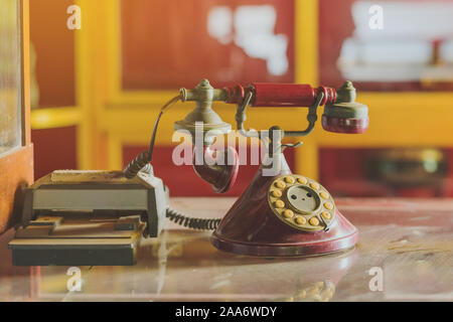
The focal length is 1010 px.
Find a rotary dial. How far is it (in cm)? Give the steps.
Location: (301, 203)
Opposite edges: (270, 186), (332, 220)
Apparent size = √((332 − 270)² + (220 − 186)²) = 71 px
True size ≈ 8.0 cm
Depth = focal length × true size ÷ apparent size = 1010 × 8.0 ÷ 71 = 113.8 cm
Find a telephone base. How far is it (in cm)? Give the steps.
Location: (293, 242)
Opposite edges: (215, 247), (357, 236)
Apparent size = √((357 − 215)² + (247 − 236)²) = 142 px
True size ≈ 15.6 cm
Depth = focal length × true size ÷ apparent size = 1010 × 15.6 ÷ 142 = 111.0 cm
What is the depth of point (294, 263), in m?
1.090
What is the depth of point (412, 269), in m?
1.074
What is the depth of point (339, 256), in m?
1.121
